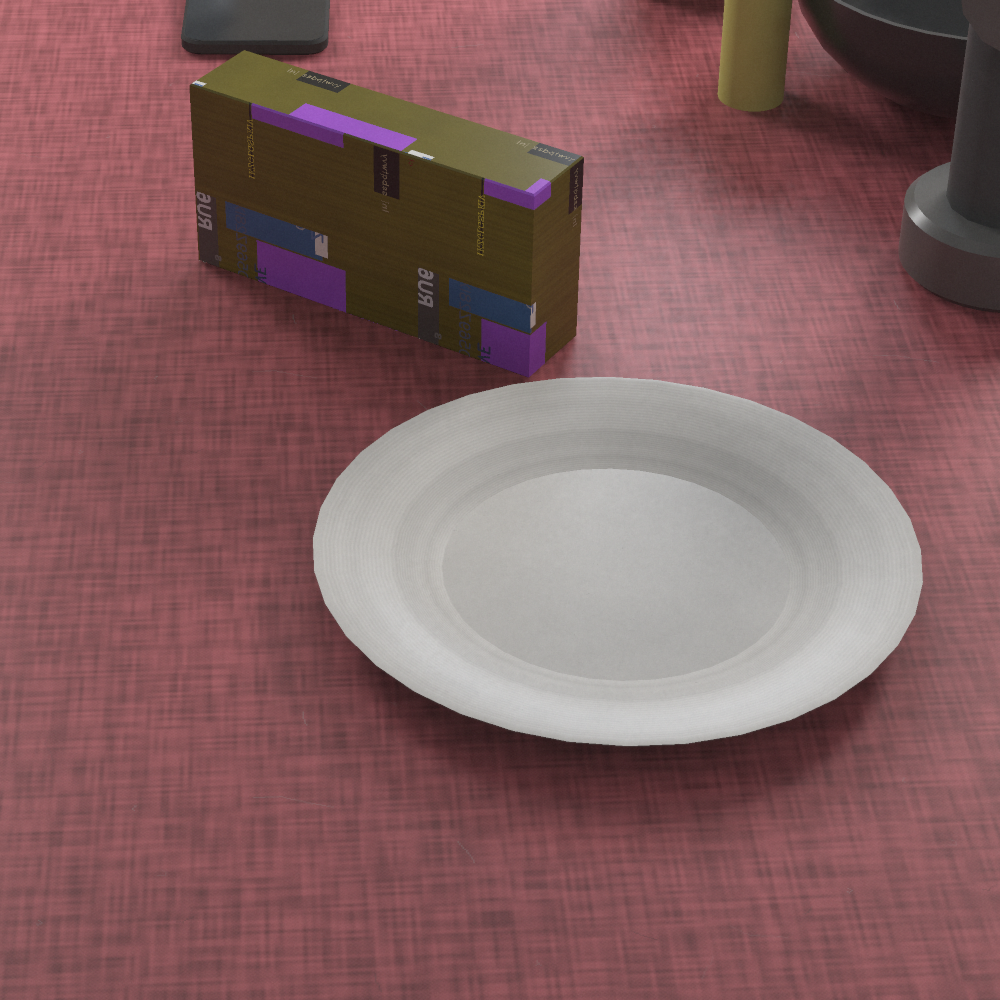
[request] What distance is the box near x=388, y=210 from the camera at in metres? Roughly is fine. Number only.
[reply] 1.16
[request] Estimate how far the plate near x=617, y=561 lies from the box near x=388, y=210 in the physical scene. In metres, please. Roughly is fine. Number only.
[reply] 0.21
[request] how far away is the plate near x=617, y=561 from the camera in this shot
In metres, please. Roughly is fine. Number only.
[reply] 1.06
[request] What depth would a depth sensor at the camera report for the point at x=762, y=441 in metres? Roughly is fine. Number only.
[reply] 1.11
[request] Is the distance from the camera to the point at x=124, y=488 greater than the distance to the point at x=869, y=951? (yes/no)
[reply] yes
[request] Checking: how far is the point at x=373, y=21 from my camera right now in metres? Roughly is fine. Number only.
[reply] 1.45
